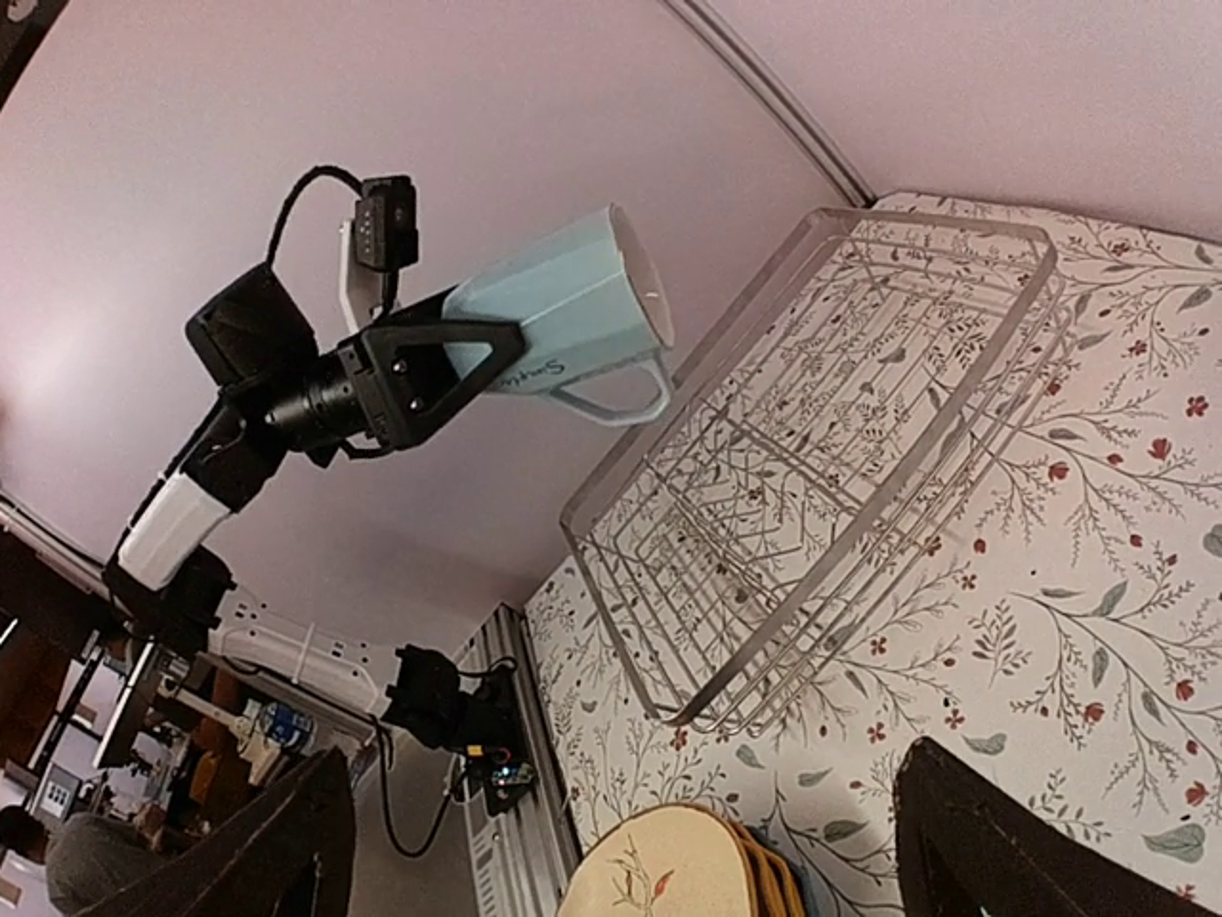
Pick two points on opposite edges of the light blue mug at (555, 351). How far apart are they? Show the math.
Physical size ≈ 9.6 cm
Opposite edges: (491, 387), (664, 293)
Size in pixels = √((664 - 491)² + (387 - 293)²) = 197 px
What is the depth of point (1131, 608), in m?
0.278
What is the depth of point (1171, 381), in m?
0.317
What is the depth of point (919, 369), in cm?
52.2
